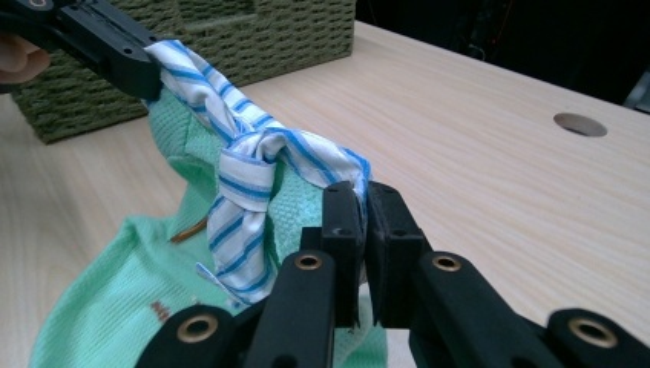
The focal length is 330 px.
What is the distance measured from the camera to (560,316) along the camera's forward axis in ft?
0.18

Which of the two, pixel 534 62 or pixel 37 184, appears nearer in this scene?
pixel 37 184

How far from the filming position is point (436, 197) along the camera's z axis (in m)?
0.26

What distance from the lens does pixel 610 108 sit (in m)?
0.37

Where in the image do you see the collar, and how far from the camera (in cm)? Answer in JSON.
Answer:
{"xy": [253, 164], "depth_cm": 10.3}

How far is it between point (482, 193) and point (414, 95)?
0.545 ft

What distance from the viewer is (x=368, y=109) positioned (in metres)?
0.35

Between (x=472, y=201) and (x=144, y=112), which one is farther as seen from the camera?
(x=144, y=112)

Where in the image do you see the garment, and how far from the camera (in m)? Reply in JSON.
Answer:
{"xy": [146, 305], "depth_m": 0.179}

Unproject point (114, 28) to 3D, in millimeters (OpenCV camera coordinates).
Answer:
(-87, -65, 137)

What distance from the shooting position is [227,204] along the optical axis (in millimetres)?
109

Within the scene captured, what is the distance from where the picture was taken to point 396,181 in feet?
0.88

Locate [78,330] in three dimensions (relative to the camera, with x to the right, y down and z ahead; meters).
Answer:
(-0.125, 0.074, 0.168)

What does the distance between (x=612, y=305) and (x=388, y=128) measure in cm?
21.3

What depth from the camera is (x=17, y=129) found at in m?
0.31

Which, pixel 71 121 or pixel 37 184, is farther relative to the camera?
pixel 71 121

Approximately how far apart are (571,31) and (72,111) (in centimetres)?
154.1

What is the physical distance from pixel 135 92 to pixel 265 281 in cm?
9.9

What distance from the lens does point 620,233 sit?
23.1 cm
